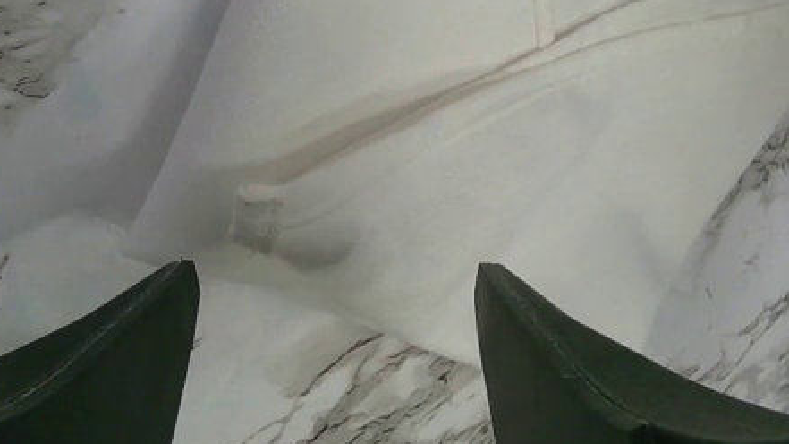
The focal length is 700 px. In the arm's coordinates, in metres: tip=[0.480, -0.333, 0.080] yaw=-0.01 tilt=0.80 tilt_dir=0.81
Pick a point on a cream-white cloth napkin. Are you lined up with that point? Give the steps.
Cream-white cloth napkin: pixel (521, 29)
Where the gripper would land if lowered vertically: (253, 224)
Gap right in the picture ≈ 0.104 m
Gap up in the picture ≈ 0.042 m
Picture right, in the arm's axes = (cos(yaw), sin(yaw)) = (cos(-0.01), sin(-0.01)) = (1.000, -0.010)
Picture up, in the arm's axes = (-sin(yaw), cos(yaw)) = (0.010, 1.000)
Move = gap right × picture right + gap up × picture up = 0.104 × (1.000, -0.010) + 0.042 × (0.010, 1.000) = (0.104, 0.041) m
New position = tip + move = (0.480, -0.333) + (0.104, 0.041) = (0.584, -0.292) m
Length of the move = √(0.104² + 0.041²) = 0.112 m
Lined up (within 0.02 m)? 0.112 ≥ 0.02, so no
